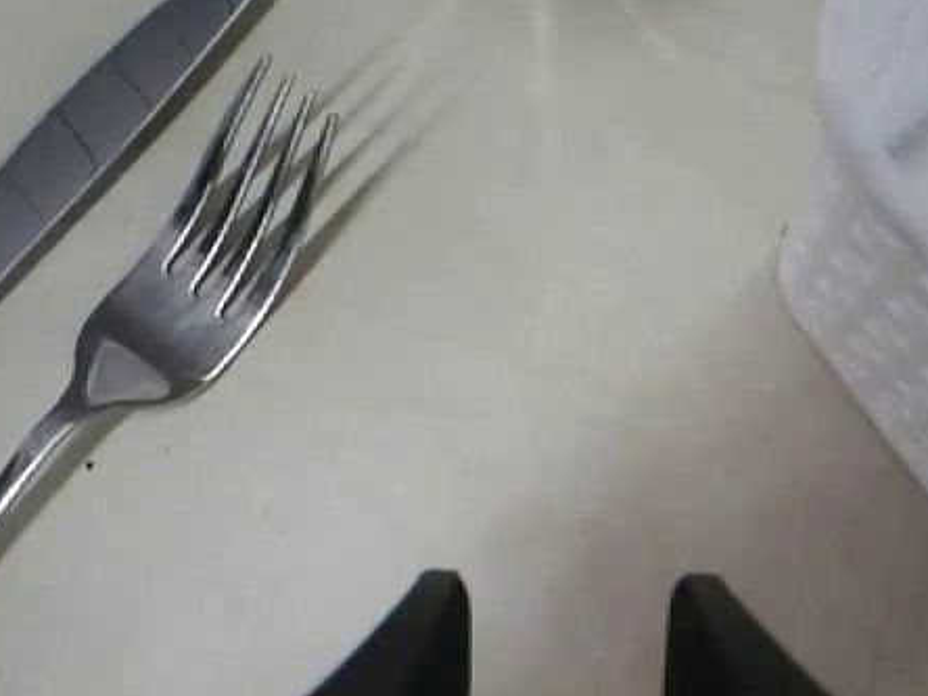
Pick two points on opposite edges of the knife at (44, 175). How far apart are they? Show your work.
Actual size: about 1.7 cm
Endpoints: (16, 149), (82, 210)
Size in the image = sqrt((82 - 16)^2 + (210 - 149)^2) = 90 px
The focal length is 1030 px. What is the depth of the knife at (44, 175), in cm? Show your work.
Depth = focal length * actual size / size in the image = 1030 * 1.7 / 90 = 19.5 cm
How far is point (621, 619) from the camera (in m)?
0.181
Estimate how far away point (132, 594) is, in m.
0.185
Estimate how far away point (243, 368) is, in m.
0.189
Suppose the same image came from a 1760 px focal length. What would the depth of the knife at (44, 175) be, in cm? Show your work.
Depth = focal length * actual size / size in the image = 1760 * 1.7 / 90 = 33.2 cm
